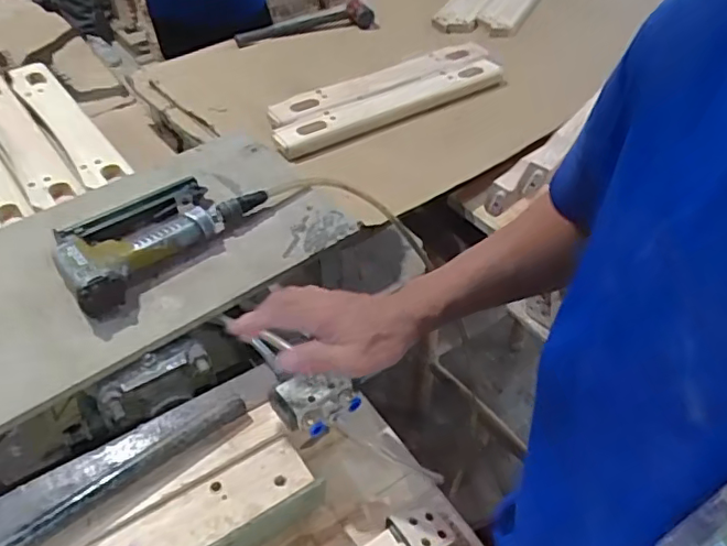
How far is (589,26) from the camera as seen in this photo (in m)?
1.574

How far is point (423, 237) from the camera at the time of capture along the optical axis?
1.163 meters

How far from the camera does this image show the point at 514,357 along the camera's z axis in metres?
1.755

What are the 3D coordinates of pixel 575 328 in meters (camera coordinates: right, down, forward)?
(0.128, 0.034, 0.375)

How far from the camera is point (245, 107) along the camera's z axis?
137.7cm

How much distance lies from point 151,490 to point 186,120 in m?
0.780

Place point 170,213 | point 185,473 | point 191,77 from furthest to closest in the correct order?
point 191,77 > point 170,213 > point 185,473

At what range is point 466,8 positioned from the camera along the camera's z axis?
1433 millimetres

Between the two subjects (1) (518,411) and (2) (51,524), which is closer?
(2) (51,524)

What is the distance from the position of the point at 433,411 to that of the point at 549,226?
3.608ft

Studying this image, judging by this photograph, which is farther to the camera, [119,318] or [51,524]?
[119,318]

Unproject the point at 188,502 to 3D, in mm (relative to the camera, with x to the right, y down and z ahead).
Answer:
(-158, 208, 564)

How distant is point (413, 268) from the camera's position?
6.729 ft

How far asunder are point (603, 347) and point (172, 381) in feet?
1.536

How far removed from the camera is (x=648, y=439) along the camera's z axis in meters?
0.297

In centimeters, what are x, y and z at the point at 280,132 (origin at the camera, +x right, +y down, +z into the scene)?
(-14.1, -23.9, 105.7)

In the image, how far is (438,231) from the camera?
1.175 m

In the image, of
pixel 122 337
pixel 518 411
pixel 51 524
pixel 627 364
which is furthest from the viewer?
pixel 518 411

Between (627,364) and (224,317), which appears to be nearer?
(627,364)

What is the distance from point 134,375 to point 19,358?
0.116 metres

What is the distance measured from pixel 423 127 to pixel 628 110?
2.705ft

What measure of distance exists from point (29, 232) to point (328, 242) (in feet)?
1.159

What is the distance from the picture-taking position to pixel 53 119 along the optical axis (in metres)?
1.086
